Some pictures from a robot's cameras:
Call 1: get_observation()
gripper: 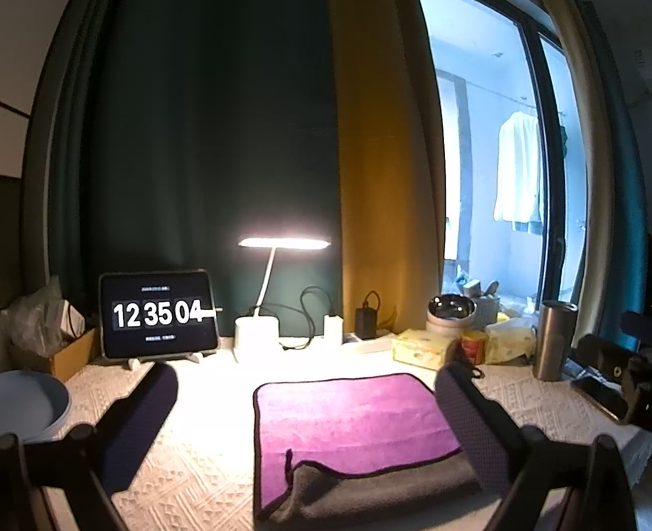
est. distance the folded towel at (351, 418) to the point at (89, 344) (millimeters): 506
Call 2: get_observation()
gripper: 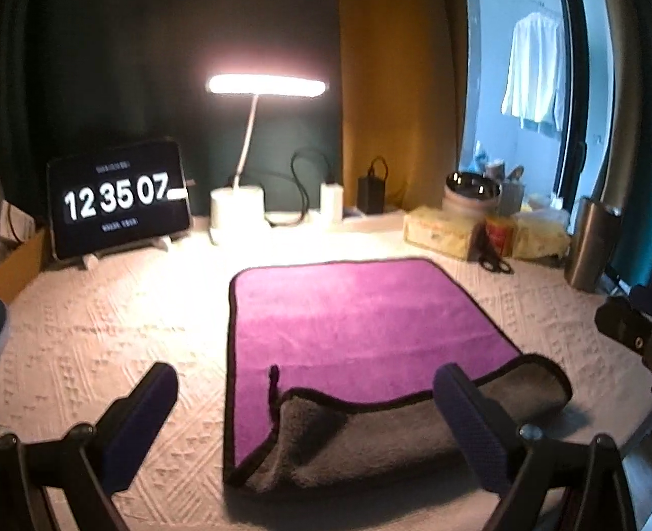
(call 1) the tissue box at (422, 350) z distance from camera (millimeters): 591
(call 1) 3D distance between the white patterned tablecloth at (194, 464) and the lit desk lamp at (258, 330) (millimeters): 356
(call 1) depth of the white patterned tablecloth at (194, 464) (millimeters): 288
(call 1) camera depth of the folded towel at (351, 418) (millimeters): 418
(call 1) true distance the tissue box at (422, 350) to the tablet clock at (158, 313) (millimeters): 545
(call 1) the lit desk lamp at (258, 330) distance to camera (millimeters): 629
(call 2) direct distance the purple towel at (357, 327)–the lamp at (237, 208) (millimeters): 305
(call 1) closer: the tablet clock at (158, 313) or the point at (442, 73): tablet clock at (158, 313)
